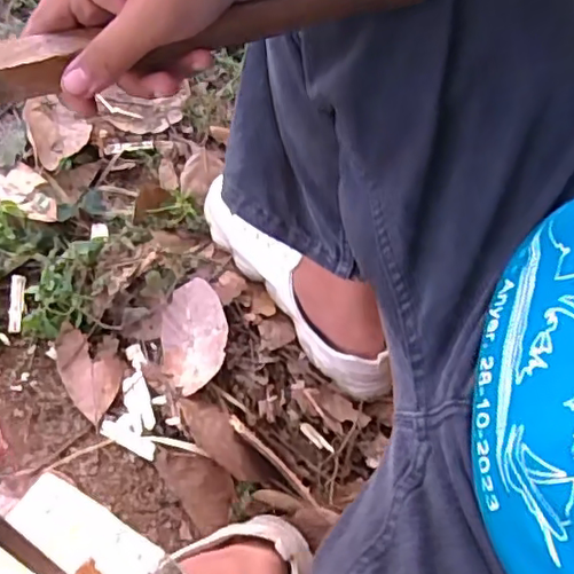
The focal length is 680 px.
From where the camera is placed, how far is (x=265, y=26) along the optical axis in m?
0.353

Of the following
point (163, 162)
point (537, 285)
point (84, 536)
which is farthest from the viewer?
point (163, 162)

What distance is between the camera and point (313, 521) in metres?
0.653

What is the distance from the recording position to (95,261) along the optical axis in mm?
710

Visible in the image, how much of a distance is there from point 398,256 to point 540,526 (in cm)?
17.6

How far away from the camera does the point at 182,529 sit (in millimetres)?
656

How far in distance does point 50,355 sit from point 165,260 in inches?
6.04

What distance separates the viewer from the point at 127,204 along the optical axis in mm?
764

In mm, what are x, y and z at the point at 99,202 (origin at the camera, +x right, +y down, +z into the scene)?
(-214, -97, 741)

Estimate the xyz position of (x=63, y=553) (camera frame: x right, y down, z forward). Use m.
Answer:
(-0.147, 0.171, 0.455)

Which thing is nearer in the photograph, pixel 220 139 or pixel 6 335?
pixel 6 335

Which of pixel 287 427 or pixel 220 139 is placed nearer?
pixel 287 427

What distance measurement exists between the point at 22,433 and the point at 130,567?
30.1 cm

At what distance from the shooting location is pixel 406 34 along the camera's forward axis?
39.1cm

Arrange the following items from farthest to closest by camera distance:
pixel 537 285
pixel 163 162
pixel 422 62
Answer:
pixel 163 162 → pixel 422 62 → pixel 537 285

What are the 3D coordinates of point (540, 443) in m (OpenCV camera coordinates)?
(0.101, 0.061, 0.302)

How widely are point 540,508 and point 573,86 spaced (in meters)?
0.238

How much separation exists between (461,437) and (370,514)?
7.3 cm

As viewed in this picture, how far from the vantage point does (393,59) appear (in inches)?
15.63

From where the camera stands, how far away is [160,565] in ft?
1.338

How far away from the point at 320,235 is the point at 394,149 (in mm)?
195

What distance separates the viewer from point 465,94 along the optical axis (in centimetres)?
40.2

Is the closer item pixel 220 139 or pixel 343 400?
pixel 343 400
